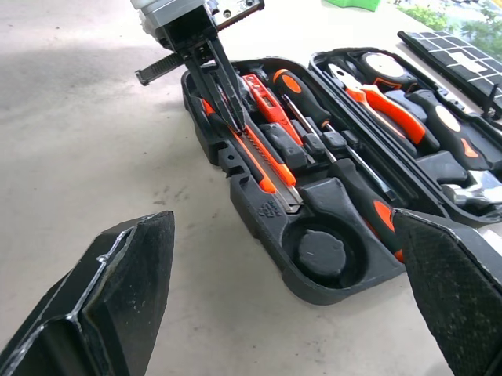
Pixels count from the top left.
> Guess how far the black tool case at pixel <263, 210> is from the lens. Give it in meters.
Around 0.214 m.
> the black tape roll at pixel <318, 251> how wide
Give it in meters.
My estimate is 0.032 m.
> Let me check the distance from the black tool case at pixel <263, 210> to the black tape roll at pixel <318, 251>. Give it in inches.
Straight line: 1.8 in.
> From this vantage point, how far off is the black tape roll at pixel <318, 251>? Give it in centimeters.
The camera is 20.7 cm from the black tape roll at pixel <318, 251>.
